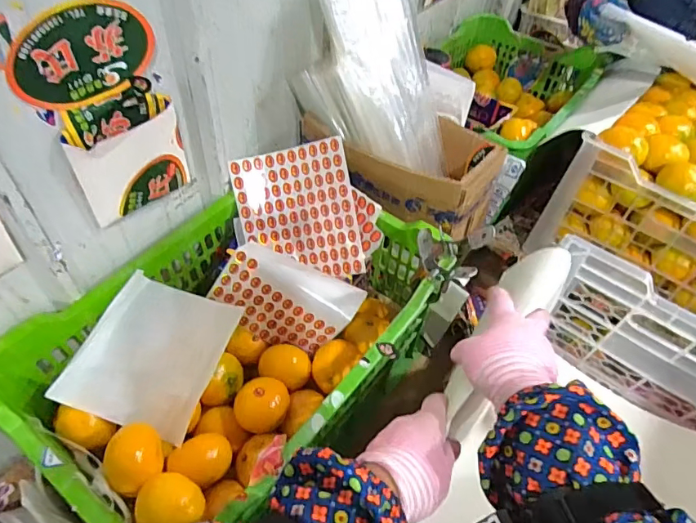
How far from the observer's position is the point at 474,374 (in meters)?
0.416

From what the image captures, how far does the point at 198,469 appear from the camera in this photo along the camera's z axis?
1.625 ft

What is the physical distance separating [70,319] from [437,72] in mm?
591

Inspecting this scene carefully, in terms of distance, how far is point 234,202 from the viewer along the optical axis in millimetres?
669

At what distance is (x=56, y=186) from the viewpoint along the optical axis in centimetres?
46.0

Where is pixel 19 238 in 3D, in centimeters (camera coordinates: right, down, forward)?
(-31.1, -2.2, 45.2)

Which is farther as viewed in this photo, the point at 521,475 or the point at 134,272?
the point at 134,272

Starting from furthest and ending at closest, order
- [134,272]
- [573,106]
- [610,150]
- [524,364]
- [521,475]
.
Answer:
[573,106]
[610,150]
[134,272]
[524,364]
[521,475]

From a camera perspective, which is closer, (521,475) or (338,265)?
(521,475)

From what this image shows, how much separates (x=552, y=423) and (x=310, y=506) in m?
0.178

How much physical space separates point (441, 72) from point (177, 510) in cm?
65.1

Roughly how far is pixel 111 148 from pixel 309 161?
25.1 cm

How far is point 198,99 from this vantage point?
0.543 meters

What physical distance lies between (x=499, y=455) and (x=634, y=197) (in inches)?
18.92

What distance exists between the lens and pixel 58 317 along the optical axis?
52.4cm

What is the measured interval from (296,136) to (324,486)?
0.540 meters

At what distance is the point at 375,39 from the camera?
0.602m

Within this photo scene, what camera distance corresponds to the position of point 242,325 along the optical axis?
621 millimetres

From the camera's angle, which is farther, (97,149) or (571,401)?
(97,149)

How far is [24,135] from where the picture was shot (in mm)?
406

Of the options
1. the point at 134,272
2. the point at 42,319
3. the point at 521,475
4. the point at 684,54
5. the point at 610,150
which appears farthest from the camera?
the point at 684,54

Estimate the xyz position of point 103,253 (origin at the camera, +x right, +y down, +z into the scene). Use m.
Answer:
(-0.282, -0.009, 0.552)

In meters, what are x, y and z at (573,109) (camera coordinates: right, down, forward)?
(0.403, -0.272, 0.855)
